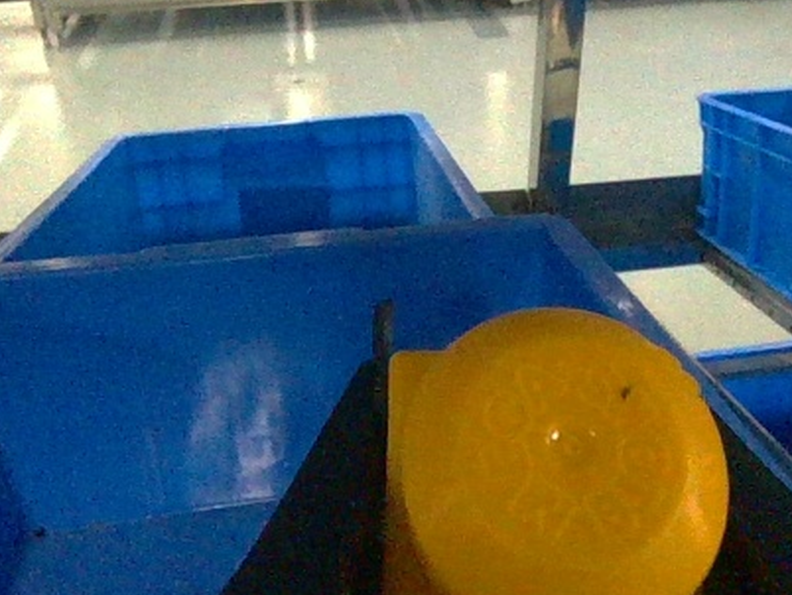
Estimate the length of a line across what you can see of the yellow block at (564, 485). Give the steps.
Real size ≈ 2.9 cm
Edges: (387, 485), (727, 485)
Size in pixels = 727 - 387 = 340 px
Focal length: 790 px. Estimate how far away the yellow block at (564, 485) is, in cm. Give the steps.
Distance from the camera = focal length * real size / size in pixels = 790 * 2.9 / 340 = 6.7 cm
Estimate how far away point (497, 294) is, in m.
0.46
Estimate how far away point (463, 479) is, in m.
0.07
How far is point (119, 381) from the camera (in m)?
0.45
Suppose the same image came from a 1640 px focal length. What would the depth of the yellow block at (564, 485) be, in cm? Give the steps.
Distance from the camera = focal length * real size / size in pixels = 1640 * 2.9 / 340 = 14.0 cm
